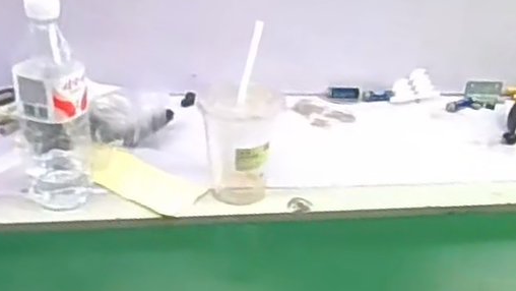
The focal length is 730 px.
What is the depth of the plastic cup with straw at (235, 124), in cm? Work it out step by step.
Edge pixels: (261, 21), (233, 204)
Actual span ≈ 20.9 cm
Span in the image = √((261 - 233)² + (204 - 21)²) = 185 px
Distance = focal length · actual span / span in the image = 730 · 20.9 / 185 = 82.5 cm
